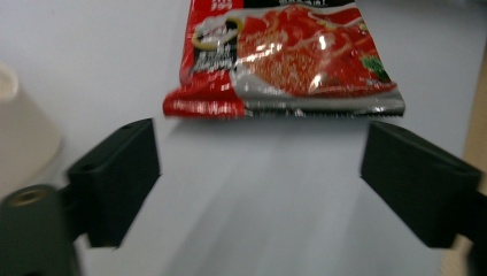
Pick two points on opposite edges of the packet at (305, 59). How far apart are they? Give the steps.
Real span ≈ 14.1 cm
Endpoints: (183, 59), (379, 59)
Apparent span = 379 − 183 = 196 px
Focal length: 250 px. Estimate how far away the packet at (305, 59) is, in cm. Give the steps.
Depth = focal length × real span / apparent span = 250 × 14.1 / 196 = 18.0 cm
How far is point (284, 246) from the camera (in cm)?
13.2
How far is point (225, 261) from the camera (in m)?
0.128
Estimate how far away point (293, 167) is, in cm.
15.9
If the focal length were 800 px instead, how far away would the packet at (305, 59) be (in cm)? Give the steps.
Depth = focal length × real span / apparent span = 800 × 14.1 / 196 = 57.6 cm
